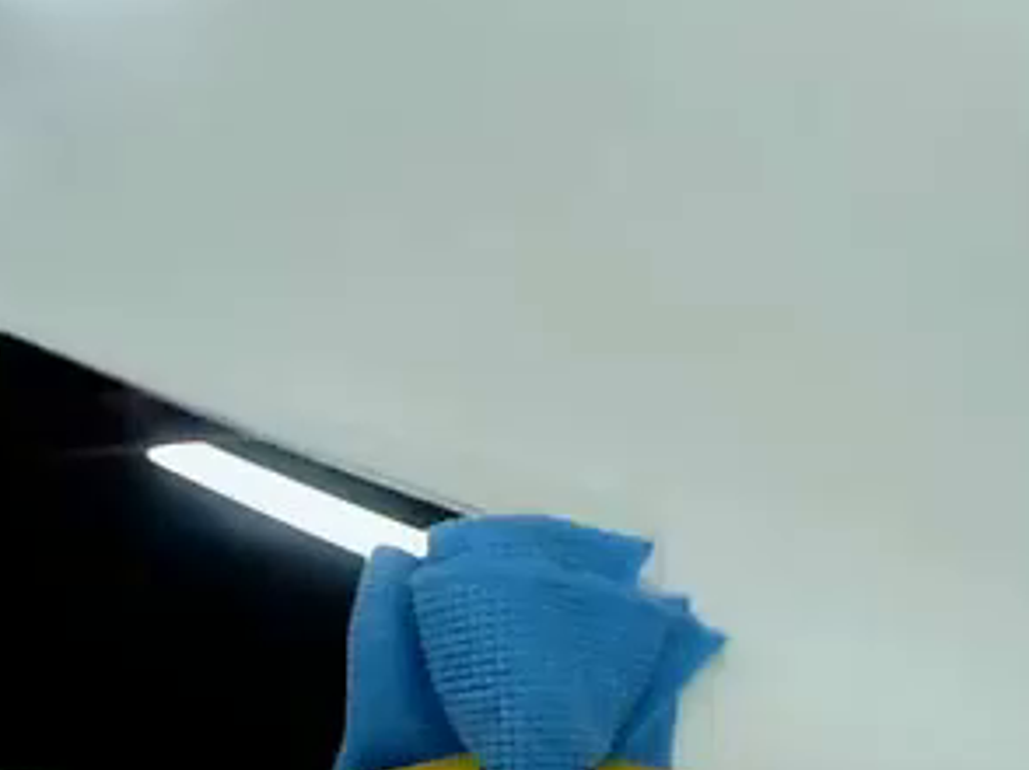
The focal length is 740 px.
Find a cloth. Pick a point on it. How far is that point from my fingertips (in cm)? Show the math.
Where the fingertips would meet: at (565, 735), depth ≈ 12.8 cm
Cloth: at (509, 645), depth ≈ 10.5 cm
Ahead = object depth − fingertip depth = 10.5 − 12.8 = -2.3 cm
Right of the fingertips ≈ -1.1 cm
Down from the fingertips ≈ -2.4 cm
Straight-line distance = √(ahead² + right² + down²) = √((-2.3)² + (-1.1)² + (-2.4)²) = 3.5 cm
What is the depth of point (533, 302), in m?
0.172
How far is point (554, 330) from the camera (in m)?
0.167
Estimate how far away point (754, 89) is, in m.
0.189
